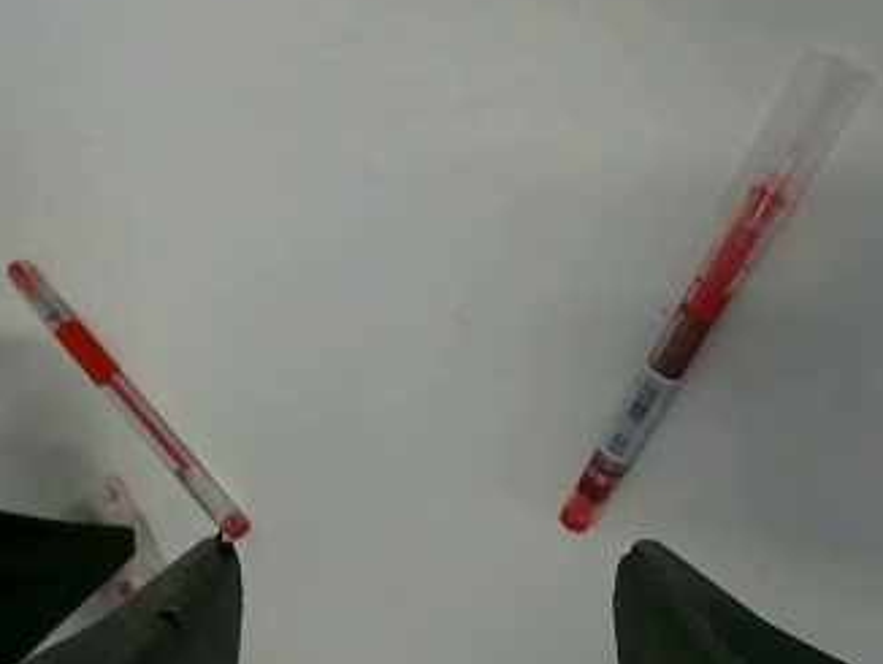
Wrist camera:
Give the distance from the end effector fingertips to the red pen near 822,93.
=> 14.6 centimeters.
